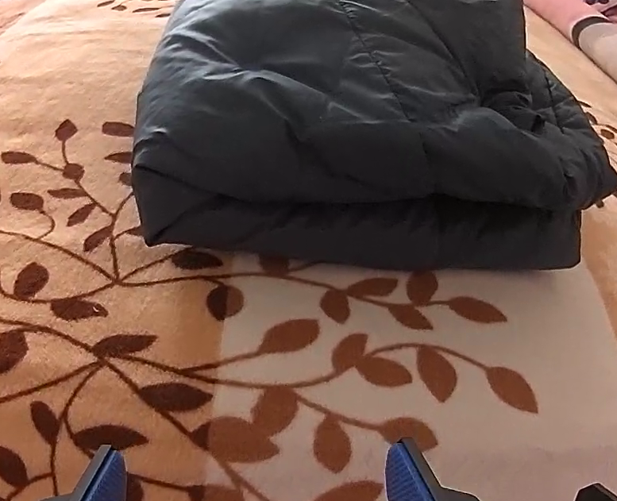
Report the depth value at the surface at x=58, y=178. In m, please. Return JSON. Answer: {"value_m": 0.292}
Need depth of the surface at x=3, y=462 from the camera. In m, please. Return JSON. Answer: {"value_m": 0.166}
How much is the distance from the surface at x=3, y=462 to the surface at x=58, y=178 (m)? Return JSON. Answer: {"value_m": 0.192}
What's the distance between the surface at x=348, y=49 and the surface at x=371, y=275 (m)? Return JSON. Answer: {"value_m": 0.121}
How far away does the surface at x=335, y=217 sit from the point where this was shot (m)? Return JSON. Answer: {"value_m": 0.241}
